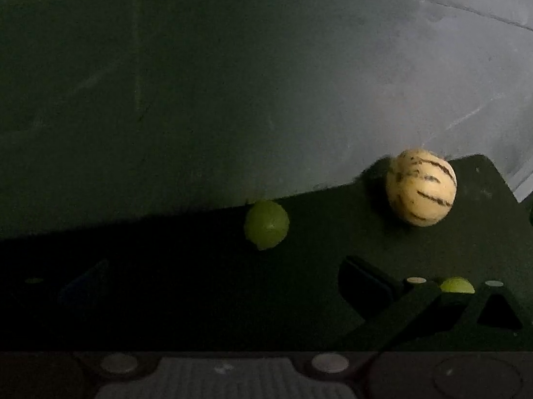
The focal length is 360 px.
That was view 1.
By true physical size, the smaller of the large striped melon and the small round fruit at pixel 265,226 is the small round fruit.
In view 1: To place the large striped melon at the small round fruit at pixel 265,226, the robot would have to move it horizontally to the left in the image.
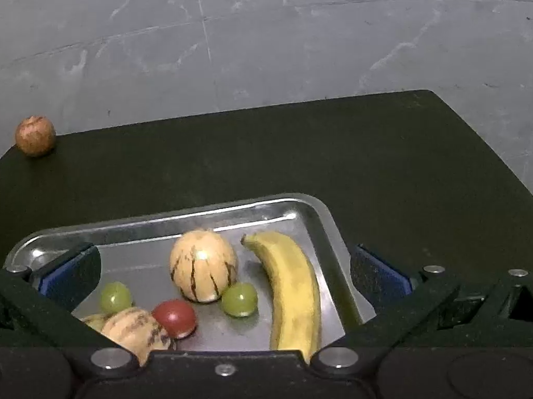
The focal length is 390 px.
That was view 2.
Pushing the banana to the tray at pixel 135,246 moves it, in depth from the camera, farther
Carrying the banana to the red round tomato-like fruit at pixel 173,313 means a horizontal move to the left in the frame.
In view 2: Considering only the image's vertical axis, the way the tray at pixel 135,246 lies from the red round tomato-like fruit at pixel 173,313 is up.
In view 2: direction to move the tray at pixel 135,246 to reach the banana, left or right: right
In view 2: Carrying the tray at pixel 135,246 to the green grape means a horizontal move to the right in the frame.
